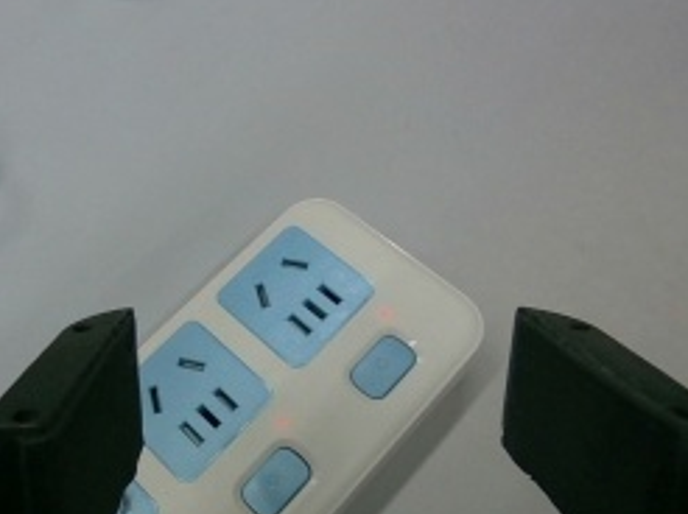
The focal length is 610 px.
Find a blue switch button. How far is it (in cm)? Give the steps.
Pixel: (387, 364)
Edge pixels: (360, 391), (408, 343)
Apparent size = sqrt((408 - 360)**2 + (391 - 343)**2) = 68 px
Physical size ~ 1.9 cm
Depth = focal length * physical size / apparent size = 610 * 1.9 / 68 = 17.0 cm
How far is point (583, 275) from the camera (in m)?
0.206
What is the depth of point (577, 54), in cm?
25.0
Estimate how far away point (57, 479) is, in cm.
7.1
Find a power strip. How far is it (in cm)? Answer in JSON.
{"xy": [309, 356], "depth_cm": 16.9}
